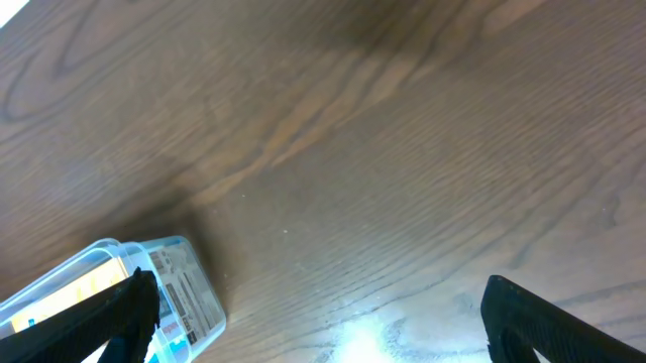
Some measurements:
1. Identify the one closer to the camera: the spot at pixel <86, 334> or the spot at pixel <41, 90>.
the spot at pixel <86, 334>
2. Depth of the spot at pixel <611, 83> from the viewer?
about 24.8 centimetres
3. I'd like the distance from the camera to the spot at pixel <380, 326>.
about 29.7 centimetres
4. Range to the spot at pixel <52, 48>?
about 39.2 centimetres
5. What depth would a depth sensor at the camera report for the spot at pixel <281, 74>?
about 31.8 centimetres
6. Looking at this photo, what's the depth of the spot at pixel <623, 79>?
about 24.6 centimetres
